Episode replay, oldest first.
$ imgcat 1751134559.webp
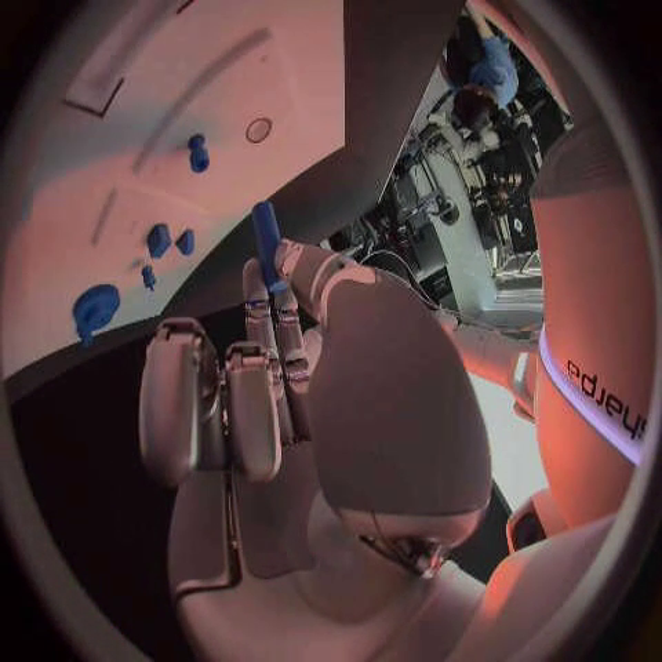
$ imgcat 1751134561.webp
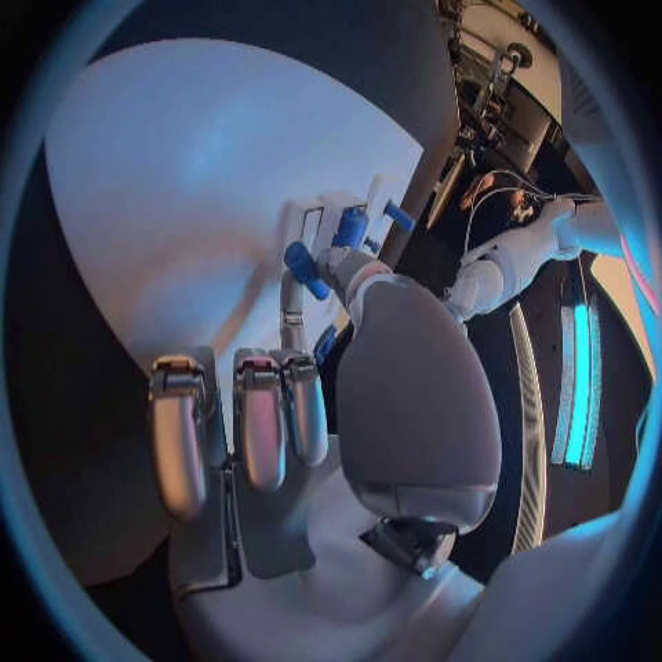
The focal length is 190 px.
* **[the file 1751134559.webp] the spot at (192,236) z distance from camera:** 16 cm
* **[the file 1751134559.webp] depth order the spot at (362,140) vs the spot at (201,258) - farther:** The spot at (201,258)
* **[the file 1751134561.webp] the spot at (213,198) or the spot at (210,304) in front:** The spot at (213,198)
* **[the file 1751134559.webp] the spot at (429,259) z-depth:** 128 cm
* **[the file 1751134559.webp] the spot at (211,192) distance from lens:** 14 cm
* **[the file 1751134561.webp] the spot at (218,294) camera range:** 10 cm
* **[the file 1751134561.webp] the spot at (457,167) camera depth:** 107 cm
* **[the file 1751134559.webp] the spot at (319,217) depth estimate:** 39 cm
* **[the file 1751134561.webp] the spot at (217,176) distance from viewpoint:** 6 cm
